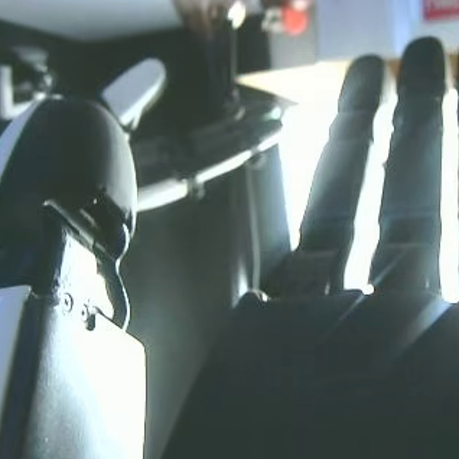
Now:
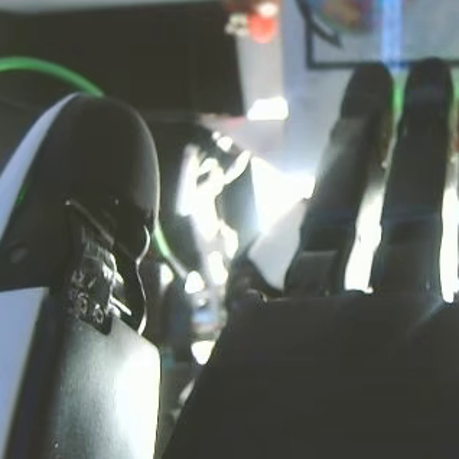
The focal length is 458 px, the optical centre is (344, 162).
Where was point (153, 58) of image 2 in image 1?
[194, 76]
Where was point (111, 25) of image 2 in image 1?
[157, 49]
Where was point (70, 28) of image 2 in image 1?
[119, 54]
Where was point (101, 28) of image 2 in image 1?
[148, 52]
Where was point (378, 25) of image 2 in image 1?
out of view
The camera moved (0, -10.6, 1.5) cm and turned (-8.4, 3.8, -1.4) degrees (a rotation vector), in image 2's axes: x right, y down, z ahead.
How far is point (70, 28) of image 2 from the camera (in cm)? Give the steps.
Match in image 1: (119, 54)
Lens distortion: too large to triangulate
Depth by eye ≈ 79.0 cm
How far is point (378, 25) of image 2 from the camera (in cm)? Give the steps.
Match in image 1: out of view, so can't triangulate
Depth by eye ≈ 21.5 cm
